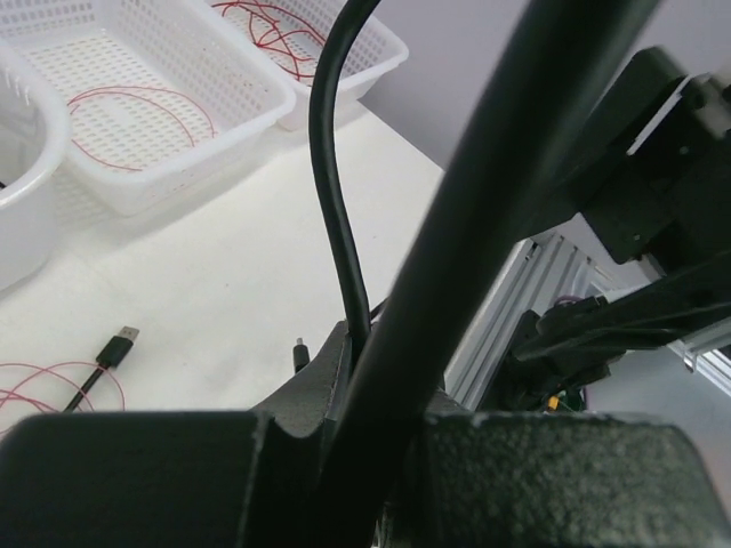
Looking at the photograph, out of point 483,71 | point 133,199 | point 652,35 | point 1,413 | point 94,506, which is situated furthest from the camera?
point 483,71

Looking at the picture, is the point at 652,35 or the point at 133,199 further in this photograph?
the point at 652,35

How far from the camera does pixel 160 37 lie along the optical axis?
0.586m

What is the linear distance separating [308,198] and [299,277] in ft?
0.424

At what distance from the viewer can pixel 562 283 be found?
2.361 ft

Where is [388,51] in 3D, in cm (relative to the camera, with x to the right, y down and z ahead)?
(3.3, -36.8, 71.5)

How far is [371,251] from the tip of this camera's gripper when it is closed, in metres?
0.452

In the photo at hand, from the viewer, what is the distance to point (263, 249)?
0.533 m

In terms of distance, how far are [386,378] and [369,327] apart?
6.8 cm

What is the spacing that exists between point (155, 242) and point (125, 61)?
0.966 ft

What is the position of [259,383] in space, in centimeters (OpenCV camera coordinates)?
(-10.9, 10.3, 45.0)

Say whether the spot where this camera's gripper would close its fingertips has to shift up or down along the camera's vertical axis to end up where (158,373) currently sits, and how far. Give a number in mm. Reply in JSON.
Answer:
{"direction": "down", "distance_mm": 70}

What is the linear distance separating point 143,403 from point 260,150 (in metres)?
0.364

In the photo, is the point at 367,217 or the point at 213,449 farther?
the point at 367,217

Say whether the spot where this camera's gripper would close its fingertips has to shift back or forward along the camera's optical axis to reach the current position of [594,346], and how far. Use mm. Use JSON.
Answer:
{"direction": "forward", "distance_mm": 78}

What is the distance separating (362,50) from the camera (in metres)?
0.736

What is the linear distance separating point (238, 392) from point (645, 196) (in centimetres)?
37.4

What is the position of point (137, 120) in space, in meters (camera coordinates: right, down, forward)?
(-0.289, -0.201, 0.555)

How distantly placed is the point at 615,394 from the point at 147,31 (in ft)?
2.665

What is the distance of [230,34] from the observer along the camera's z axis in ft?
1.799

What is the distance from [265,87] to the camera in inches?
21.63

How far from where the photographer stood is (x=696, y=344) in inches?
29.19

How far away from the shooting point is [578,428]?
0.033 m

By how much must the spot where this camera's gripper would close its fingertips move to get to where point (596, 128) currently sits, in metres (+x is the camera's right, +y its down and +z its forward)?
(0.108, -0.088, 0.058)

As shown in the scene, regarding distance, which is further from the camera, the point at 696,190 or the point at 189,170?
the point at 189,170

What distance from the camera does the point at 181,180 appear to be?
0.471m

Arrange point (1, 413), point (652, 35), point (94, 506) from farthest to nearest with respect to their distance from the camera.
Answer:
point (652, 35)
point (1, 413)
point (94, 506)
